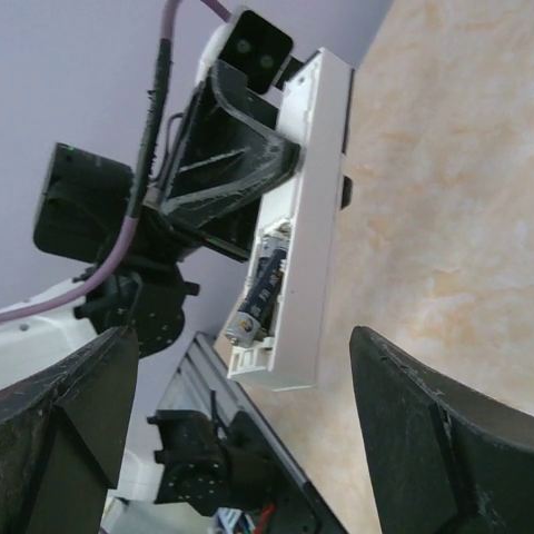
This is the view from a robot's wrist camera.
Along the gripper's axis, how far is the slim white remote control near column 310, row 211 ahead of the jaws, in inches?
2.2

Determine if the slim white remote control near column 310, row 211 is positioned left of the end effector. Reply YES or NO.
NO

